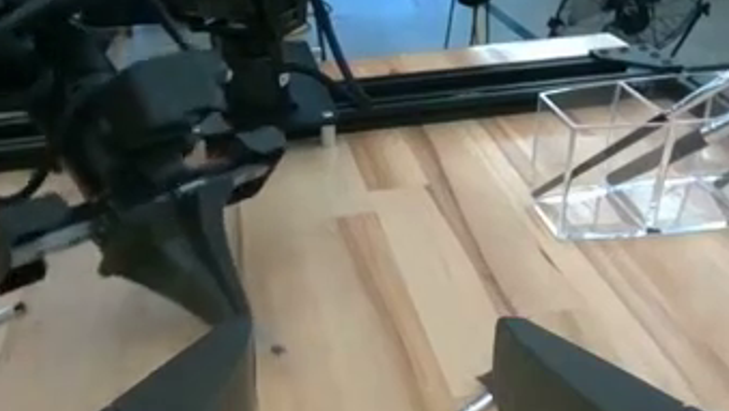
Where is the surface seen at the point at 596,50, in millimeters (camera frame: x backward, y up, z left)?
(-690, 148, -221)

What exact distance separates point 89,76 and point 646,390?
13.58 inches

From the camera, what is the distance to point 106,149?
34.1cm

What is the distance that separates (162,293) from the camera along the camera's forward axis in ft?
1.195

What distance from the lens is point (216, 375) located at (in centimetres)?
8.0

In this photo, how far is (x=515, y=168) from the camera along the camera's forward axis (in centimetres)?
53.6

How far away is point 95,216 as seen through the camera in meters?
0.335

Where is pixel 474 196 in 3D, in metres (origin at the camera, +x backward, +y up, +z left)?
(-0.503, 0.006, -0.077)

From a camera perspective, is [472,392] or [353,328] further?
[353,328]

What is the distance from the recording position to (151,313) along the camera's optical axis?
39.5 cm

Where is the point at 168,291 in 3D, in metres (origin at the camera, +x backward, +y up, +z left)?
(-0.362, -0.046, 0.104)

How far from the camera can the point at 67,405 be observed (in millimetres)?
333

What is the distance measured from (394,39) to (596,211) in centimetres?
252.6

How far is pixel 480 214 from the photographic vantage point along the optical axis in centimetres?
48.2

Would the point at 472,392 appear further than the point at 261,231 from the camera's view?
No

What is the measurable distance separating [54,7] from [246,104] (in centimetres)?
23.2

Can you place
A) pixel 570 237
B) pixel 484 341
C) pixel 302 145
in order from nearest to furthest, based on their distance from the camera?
pixel 484 341 → pixel 570 237 → pixel 302 145

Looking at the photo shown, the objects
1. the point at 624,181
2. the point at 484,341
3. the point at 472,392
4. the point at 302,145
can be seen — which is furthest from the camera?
the point at 302,145

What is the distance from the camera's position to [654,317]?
15.28 inches

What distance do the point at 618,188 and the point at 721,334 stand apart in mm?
144

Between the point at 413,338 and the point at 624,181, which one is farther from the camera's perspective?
the point at 624,181

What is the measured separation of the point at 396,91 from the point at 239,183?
248mm
